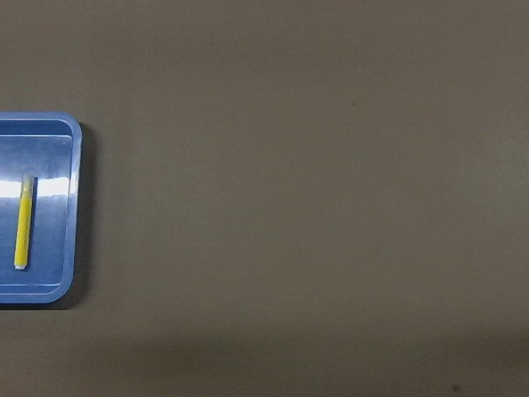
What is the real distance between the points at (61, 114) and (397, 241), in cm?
51.1
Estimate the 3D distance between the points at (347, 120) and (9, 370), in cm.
58.9
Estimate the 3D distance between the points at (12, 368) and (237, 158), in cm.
42.4
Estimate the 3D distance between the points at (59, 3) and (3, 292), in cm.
44.0
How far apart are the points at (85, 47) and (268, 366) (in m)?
0.542
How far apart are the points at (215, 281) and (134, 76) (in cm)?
32.9
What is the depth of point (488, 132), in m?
0.900
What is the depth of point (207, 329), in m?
0.853
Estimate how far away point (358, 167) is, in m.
0.893
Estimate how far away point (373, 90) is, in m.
0.917
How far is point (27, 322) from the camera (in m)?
0.849
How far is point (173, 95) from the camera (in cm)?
90.3
